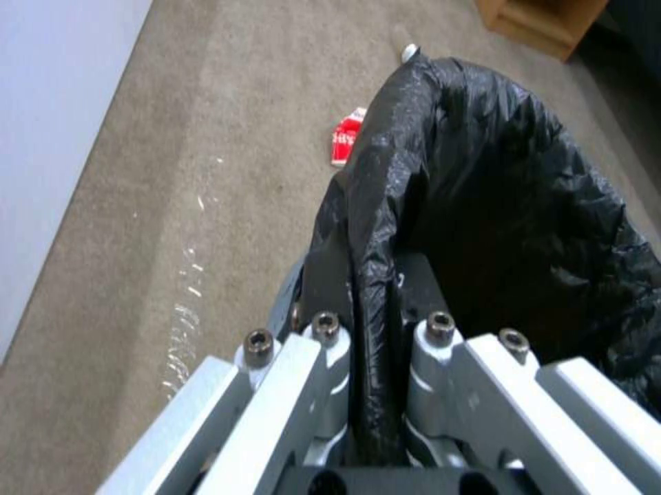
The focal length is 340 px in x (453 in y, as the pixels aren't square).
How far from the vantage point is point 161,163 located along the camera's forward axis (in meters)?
0.619

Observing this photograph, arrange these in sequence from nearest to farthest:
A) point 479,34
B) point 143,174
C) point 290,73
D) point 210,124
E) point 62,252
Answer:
point 62,252, point 143,174, point 210,124, point 290,73, point 479,34

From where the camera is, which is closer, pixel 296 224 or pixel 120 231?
pixel 120 231

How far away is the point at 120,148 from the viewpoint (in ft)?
1.987

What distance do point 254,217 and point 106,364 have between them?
0.290m

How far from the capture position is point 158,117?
2.172 feet

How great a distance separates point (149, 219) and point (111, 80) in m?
0.228

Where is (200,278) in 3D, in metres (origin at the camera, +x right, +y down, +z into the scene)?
(-0.214, 0.037, 0.553)

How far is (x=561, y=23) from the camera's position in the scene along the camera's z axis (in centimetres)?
137.5

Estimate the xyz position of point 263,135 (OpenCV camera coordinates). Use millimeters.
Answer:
(-145, -182, 725)

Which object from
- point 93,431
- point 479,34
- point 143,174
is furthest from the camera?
point 479,34

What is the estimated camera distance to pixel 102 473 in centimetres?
41.0

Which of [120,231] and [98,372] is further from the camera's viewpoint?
[120,231]

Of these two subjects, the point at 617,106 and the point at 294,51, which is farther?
the point at 617,106

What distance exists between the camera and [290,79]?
2.729 ft

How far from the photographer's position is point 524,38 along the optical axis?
1.355 m

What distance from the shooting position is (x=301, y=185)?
0.700 meters

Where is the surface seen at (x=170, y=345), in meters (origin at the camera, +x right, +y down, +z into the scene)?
(-0.237, 0.108, 0.496)

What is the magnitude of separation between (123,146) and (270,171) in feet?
0.877

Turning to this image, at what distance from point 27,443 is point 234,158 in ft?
1.472

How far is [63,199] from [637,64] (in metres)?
2.301

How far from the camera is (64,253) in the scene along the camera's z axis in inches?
19.74

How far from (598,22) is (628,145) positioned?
1.422 ft
